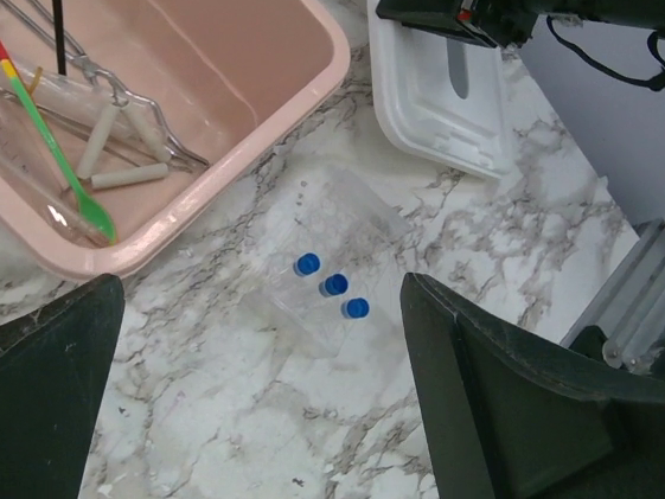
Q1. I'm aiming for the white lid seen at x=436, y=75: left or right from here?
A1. right

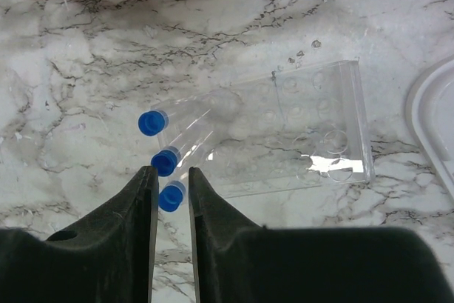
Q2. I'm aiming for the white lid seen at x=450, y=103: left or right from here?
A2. right

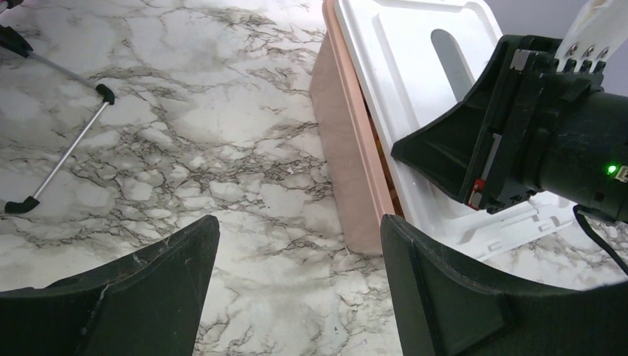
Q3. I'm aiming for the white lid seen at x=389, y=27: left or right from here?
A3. right

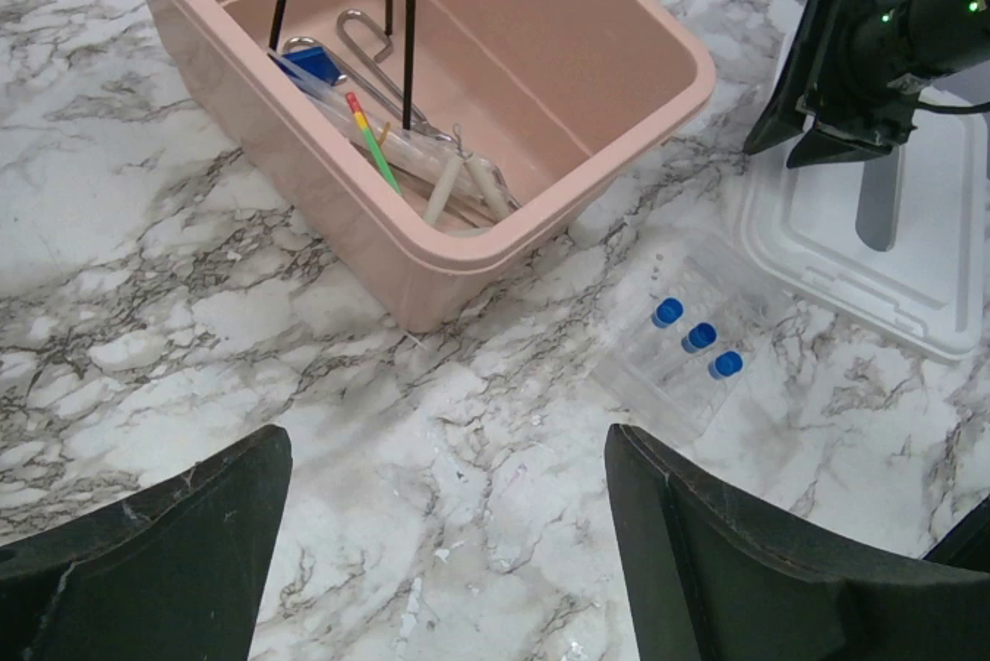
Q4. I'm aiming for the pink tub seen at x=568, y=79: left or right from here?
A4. right

